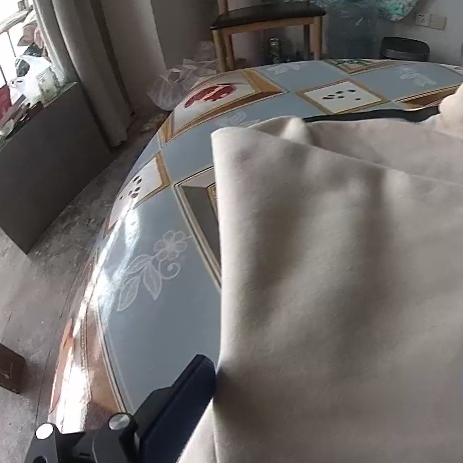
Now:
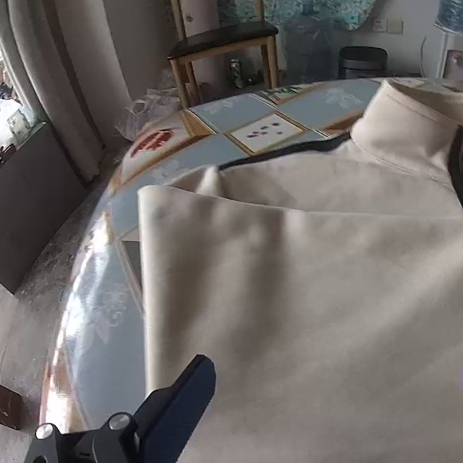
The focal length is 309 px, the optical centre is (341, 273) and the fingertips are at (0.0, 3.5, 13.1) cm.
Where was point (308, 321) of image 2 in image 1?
[417, 289]
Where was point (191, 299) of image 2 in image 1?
[284, 249]
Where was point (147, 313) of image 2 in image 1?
[226, 262]
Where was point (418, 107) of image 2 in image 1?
out of view
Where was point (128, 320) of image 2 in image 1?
[187, 273]
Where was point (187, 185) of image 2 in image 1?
[270, 131]
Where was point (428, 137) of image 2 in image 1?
out of view
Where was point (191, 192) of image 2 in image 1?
[278, 137]
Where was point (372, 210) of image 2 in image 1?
out of view
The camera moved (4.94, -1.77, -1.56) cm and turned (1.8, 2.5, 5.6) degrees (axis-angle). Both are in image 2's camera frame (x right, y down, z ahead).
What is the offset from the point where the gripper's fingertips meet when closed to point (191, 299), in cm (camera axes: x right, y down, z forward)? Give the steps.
In image 1: (284, 249)
Lens distortion: too large to triangulate
Depth ≈ 15.3 cm
Right of the camera ≈ -8.1 cm
Down from the camera ≈ 1.4 cm
Offset = (right, down, depth) - fingertips = (-8.1, 1.4, 15.3) - (0.0, 3.5, 13.1) = (-8.1, -2.1, 2.2) cm
If I closed now, would that point be between the fingertips? no
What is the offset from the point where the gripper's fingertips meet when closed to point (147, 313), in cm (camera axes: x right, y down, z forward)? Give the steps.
In image 1: (226, 262)
Lens distortion: too large to triangulate
Depth ≈ 14.5 cm
Right of the camera ≈ -10.6 cm
Down from the camera ≈ 2.2 cm
Offset = (right, down, depth) - fingertips = (-10.6, 2.2, 14.5) - (0.0, 3.5, 13.1) = (-10.6, -1.3, 1.4) cm
If I closed now, would that point be between the fingertips? no
